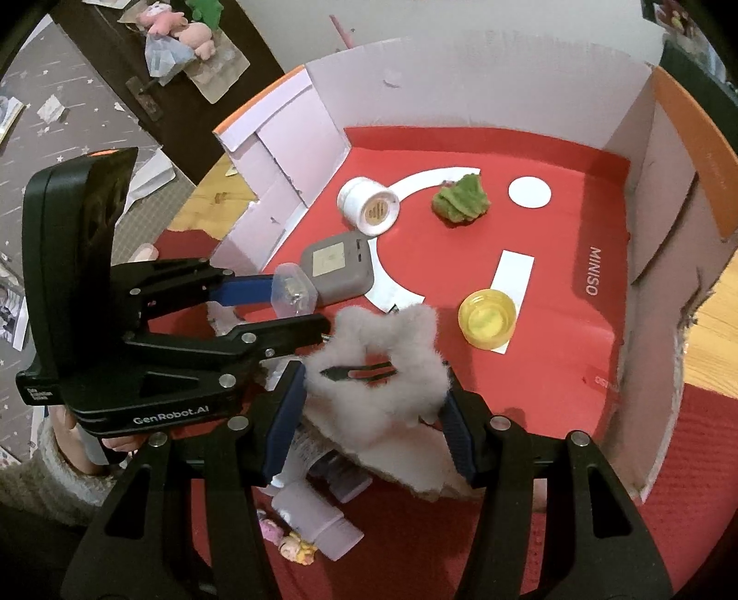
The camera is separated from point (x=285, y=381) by 98 mm.
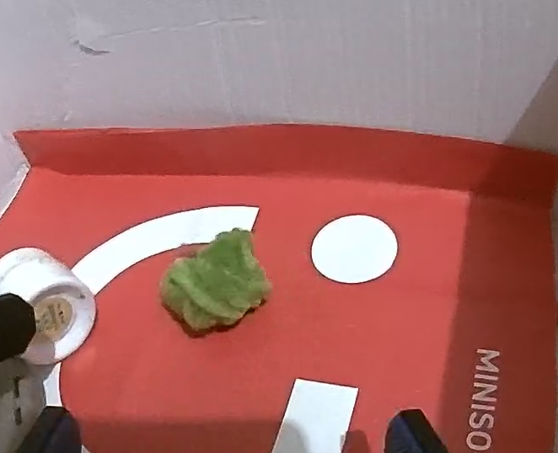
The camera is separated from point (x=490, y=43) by 155 mm.
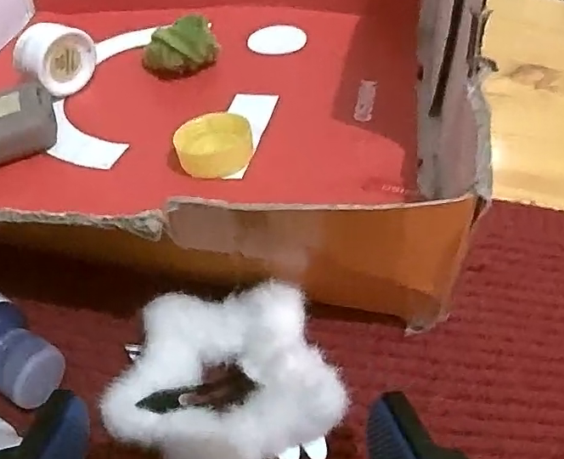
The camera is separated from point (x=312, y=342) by 156 mm.
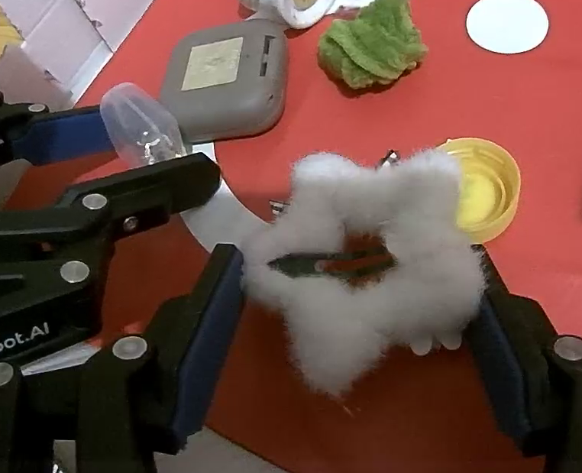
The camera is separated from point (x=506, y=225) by 123 mm.
